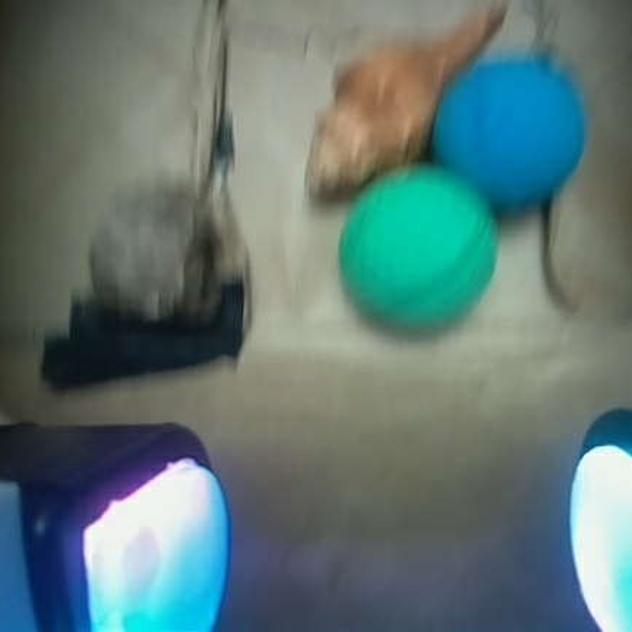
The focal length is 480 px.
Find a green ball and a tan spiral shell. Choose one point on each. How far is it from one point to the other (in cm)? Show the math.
Green ball: at (416, 250), depth ≈ 11.0 cm
Tan spiral shell: at (386, 104), depth ≈ 11.9 cm
Gap across the image ≈ 3.8 cm
Depth gap = 11.9 - 11.0 = 0.9 cm
Distance = sqrt(gap across the image^2 + depth gap^2) = sqrt(3.8^2 + 0.9^2) = 3.9 cm
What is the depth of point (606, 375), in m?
0.14
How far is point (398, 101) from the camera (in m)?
0.12
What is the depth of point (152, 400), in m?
0.13
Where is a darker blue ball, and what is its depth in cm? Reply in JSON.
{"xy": [509, 128], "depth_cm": 11.5}
